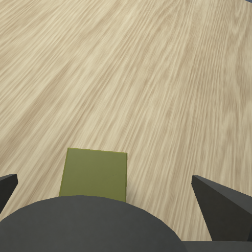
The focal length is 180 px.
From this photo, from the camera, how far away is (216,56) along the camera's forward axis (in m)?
0.22

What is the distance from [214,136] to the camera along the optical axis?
0.554 feet

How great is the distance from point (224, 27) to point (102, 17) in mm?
169

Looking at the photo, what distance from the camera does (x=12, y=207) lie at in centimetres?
11.7

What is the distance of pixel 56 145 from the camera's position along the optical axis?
5.48 inches

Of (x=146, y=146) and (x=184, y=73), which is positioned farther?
(x=184, y=73)

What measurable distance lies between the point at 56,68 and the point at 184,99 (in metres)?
0.13

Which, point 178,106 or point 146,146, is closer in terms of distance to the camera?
point 146,146

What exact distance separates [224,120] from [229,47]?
0.12m

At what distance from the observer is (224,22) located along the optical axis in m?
0.26

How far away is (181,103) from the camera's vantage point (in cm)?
17.9

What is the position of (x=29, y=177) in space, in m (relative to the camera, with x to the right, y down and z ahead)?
(-0.068, 0.036, 0.126)

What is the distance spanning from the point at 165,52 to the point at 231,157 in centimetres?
13.1

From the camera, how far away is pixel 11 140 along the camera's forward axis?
0.14 metres

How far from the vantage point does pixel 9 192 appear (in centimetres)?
9.6

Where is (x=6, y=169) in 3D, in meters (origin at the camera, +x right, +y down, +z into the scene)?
(-0.084, 0.031, 0.125)

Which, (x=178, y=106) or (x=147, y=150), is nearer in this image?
(x=147, y=150)
